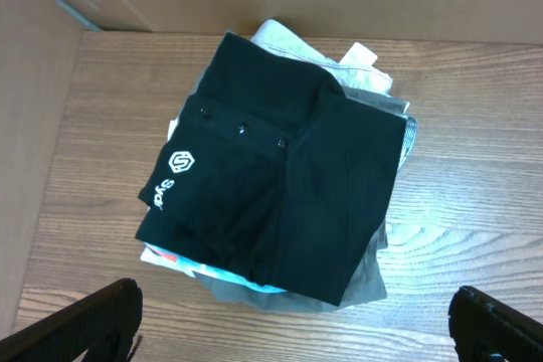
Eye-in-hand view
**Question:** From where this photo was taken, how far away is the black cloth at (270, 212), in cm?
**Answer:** 28.7

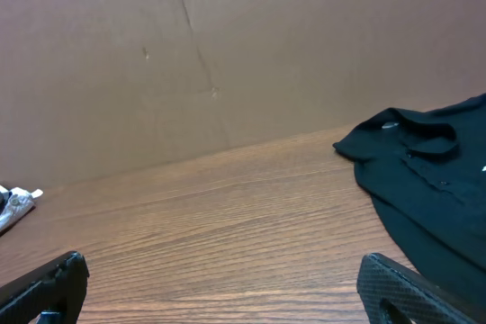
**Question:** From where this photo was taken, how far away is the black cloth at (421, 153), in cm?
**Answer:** 38.9

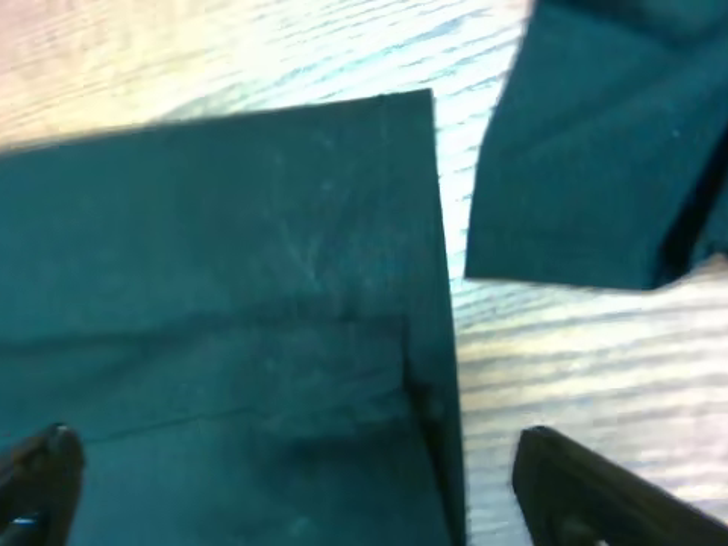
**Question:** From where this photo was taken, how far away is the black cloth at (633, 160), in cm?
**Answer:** 17.3

